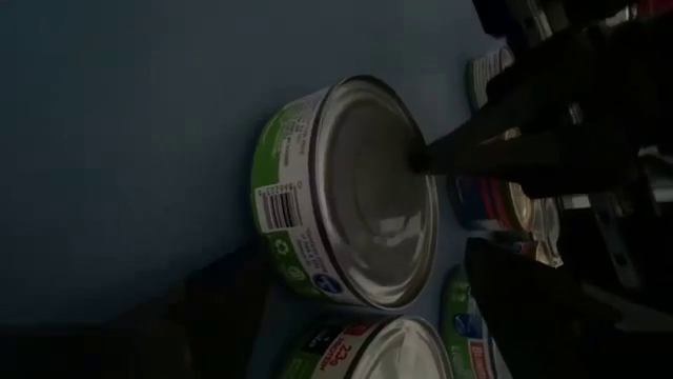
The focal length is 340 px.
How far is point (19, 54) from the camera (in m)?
0.08
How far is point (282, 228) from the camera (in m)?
0.11
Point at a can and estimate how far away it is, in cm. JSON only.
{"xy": [347, 212], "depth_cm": 11.1}
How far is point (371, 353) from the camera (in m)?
0.11
